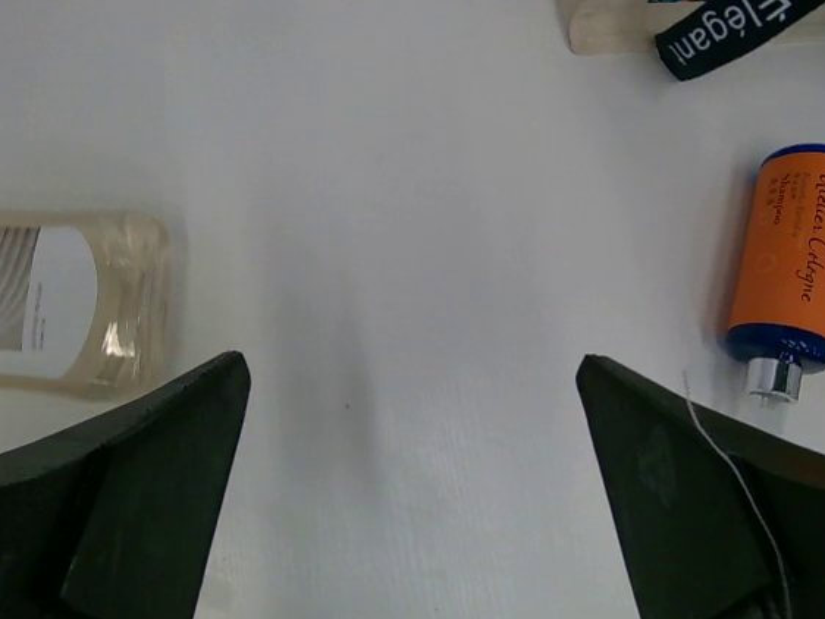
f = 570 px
> gripper has to go right for the bottle located at (783, 329)?
Options: Yes | No
Yes
> Depth estimate for the bottle located at (783, 329), please.
Options: 7.0 in | 12.5 in | 3.9 in
12.5 in
